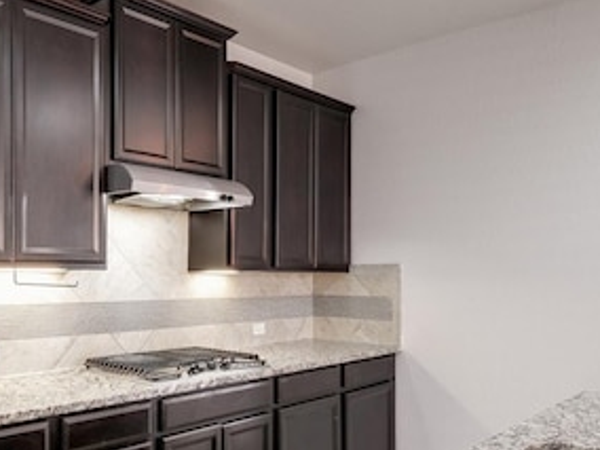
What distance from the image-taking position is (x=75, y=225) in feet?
7.90

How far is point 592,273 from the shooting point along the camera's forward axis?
3423mm

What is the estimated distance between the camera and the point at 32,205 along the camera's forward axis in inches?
88.6

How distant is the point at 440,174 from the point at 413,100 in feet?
1.73

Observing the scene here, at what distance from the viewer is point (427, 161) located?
4.00 metres

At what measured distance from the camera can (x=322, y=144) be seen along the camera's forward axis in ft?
13.1

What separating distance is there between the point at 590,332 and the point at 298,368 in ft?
4.98

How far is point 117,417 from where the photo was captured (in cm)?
216

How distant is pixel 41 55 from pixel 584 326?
3026 mm

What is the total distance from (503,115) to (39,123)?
265 centimetres

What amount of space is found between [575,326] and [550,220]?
582 millimetres

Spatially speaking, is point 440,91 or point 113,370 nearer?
point 113,370

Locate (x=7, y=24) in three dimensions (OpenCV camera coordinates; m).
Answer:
(-1.17, -0.81, 2.21)

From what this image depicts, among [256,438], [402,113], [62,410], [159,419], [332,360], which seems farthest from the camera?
[402,113]

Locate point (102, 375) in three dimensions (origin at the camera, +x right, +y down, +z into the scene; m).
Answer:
(-0.92, 0.70, 2.55)

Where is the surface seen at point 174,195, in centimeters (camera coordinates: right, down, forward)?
(-61, -14, 272)

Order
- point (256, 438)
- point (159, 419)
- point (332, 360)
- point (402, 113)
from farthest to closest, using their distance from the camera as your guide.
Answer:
1. point (402, 113)
2. point (332, 360)
3. point (256, 438)
4. point (159, 419)

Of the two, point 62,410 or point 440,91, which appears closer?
point 62,410

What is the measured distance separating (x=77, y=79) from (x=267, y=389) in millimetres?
1761

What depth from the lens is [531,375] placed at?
3542mm

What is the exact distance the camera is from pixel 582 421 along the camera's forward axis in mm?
1985

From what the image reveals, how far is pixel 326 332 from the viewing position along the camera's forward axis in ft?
14.3

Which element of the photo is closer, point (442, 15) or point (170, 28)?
point (170, 28)
